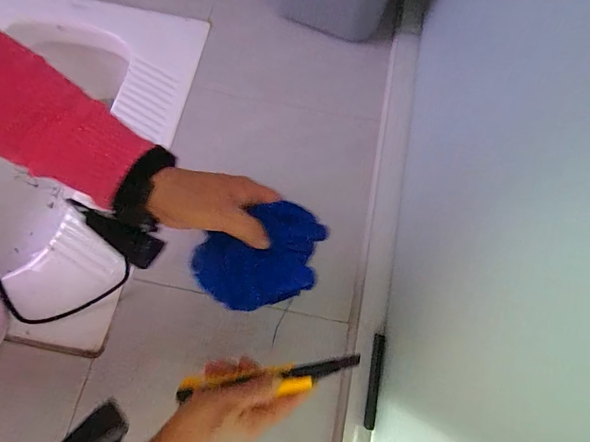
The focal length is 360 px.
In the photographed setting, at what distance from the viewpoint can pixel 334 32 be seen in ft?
1.86

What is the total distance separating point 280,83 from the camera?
562mm

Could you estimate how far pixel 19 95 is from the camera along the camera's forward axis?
27.8cm

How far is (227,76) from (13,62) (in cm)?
32.4

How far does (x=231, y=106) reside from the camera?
54.1 cm

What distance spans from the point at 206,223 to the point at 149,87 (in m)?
0.35

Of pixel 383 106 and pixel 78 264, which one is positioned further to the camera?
pixel 383 106

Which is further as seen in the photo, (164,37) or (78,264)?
(164,37)

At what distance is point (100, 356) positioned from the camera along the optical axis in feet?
1.43

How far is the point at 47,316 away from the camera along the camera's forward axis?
0.45 meters

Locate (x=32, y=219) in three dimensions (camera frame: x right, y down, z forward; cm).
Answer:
(-42.9, -0.3, 58.5)

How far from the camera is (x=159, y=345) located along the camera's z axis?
442 millimetres

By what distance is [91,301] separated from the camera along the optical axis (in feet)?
1.48

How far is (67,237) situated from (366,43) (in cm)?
52.4

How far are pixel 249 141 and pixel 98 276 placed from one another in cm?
27.6

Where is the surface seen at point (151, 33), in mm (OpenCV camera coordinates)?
(-231, -304, 578)

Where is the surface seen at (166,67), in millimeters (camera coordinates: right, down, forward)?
(-199, -238, 556)

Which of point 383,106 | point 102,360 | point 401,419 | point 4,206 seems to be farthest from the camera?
point 4,206

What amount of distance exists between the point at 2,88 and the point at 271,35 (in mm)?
418

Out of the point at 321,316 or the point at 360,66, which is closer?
the point at 321,316

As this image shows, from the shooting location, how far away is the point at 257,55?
0.58m

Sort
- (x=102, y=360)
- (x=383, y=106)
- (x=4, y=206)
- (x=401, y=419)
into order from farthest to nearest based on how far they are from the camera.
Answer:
(x=4, y=206) > (x=383, y=106) > (x=102, y=360) > (x=401, y=419)

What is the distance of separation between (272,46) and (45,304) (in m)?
0.49
